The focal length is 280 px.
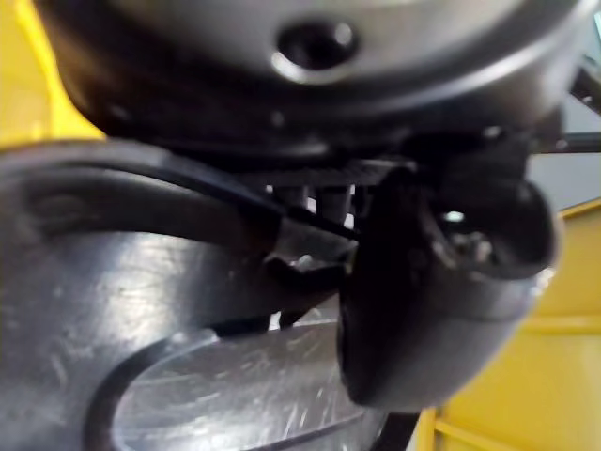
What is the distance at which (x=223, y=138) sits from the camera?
0.181 feet

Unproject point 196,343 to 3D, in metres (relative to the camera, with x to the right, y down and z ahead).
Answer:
(-0.032, 0.027, 0.076)

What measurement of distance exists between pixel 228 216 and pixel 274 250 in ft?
0.052

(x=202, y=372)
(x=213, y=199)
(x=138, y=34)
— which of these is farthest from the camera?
(x=202, y=372)

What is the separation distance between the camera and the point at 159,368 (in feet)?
0.249

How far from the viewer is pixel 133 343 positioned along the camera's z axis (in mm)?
67

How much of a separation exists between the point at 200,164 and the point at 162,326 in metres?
0.040

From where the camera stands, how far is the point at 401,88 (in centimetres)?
4.9

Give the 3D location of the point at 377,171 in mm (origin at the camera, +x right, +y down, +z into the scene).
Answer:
(13, -15, 60)

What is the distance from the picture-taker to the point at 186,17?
1.65 inches

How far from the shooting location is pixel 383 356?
64 millimetres

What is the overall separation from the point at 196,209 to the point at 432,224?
1.92 inches

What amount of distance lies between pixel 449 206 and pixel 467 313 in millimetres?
19

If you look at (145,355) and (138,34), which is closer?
(138,34)

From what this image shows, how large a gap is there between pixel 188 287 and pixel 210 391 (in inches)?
1.54

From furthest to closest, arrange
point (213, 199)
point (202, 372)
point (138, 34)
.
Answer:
point (202, 372)
point (213, 199)
point (138, 34)

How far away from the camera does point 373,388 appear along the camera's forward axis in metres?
0.072

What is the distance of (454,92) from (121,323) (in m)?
0.084

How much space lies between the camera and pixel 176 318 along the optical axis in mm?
70

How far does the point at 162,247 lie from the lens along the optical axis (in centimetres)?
6.5

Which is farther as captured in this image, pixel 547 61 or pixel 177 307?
pixel 177 307

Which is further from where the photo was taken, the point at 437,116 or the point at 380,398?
the point at 380,398

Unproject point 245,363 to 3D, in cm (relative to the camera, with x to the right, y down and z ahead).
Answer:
(-2.2, 3.9, 9.1)
